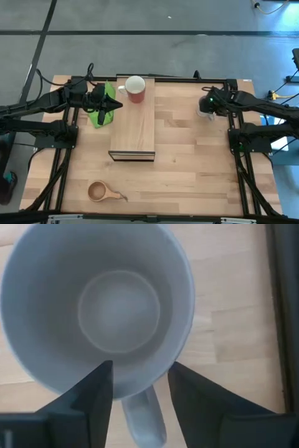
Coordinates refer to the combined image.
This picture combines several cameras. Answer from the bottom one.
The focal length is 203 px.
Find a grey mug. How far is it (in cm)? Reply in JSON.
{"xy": [98, 311], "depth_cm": 16.2}
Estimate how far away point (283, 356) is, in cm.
16.5
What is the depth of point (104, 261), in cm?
14.1
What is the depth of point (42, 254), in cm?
10.9
